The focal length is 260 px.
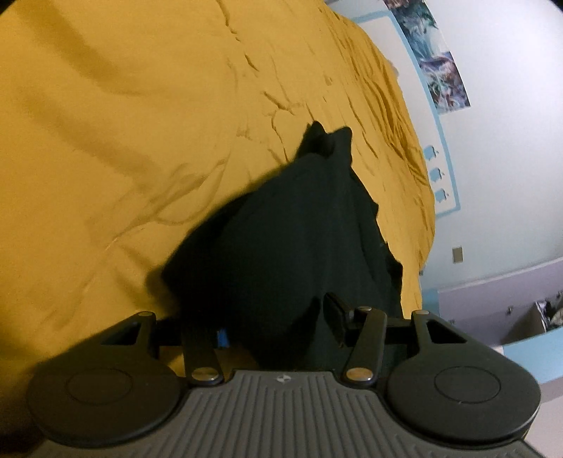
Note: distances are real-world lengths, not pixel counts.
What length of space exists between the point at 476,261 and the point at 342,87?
6.784 feet

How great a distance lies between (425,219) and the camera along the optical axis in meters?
1.577

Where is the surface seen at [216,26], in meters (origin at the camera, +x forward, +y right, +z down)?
(0.185, -0.063, -0.197)

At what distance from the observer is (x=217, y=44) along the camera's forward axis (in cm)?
18.1

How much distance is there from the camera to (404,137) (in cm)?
136.2

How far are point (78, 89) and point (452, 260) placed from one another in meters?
2.527

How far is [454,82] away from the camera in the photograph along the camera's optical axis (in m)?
1.354

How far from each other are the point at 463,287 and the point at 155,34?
7.144 ft

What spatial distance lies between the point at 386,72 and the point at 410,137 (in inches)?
16.48

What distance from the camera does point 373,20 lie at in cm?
130.5

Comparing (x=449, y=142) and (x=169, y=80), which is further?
(x=449, y=142)

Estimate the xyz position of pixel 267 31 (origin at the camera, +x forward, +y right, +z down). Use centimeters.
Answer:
(27.6, -2.2, -27.4)

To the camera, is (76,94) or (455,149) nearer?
(76,94)

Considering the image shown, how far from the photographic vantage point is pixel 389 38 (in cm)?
134.3

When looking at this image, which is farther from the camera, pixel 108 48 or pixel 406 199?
pixel 406 199

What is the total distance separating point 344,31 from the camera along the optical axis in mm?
1019

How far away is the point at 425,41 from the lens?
1277 millimetres

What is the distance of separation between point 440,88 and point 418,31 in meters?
0.452

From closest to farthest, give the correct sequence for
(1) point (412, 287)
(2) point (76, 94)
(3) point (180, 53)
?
(2) point (76, 94)
(3) point (180, 53)
(1) point (412, 287)

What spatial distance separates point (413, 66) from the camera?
4.582 feet

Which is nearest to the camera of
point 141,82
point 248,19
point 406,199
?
point 141,82

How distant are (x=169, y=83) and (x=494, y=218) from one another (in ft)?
7.827

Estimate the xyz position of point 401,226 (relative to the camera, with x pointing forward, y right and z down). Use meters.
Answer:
(1.083, 0.518, -0.043)
